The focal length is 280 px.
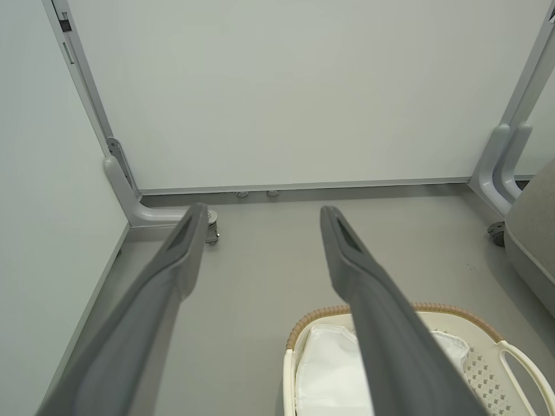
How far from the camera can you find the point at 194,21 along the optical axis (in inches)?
19.90

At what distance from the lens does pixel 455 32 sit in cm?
56.6

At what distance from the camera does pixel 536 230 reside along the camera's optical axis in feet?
1.738

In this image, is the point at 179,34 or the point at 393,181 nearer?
the point at 179,34

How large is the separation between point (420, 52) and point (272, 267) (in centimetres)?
55.3

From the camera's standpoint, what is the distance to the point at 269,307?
0.581 m

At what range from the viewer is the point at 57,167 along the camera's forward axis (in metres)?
0.407

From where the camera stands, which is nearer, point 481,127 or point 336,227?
point 336,227

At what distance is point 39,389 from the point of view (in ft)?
1.181

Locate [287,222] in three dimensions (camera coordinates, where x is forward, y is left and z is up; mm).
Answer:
(768, -27, -38)

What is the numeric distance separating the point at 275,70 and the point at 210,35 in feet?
0.475

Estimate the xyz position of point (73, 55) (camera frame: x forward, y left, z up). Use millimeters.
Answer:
(500, 392, 296)

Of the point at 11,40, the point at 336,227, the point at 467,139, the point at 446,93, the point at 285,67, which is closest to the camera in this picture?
the point at 336,227

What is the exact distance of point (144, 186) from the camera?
2.394 feet

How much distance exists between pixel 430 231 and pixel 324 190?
0.298m

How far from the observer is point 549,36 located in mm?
589

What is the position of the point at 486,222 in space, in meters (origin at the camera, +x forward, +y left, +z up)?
(0.775, -0.549, -0.037)

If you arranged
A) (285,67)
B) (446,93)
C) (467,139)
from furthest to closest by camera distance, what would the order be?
(467,139), (446,93), (285,67)

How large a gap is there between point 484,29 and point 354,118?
0.977 ft

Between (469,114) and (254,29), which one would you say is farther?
(469,114)

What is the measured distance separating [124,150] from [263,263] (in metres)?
0.433

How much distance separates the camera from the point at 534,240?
0.535 meters

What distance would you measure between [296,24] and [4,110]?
1.601 feet
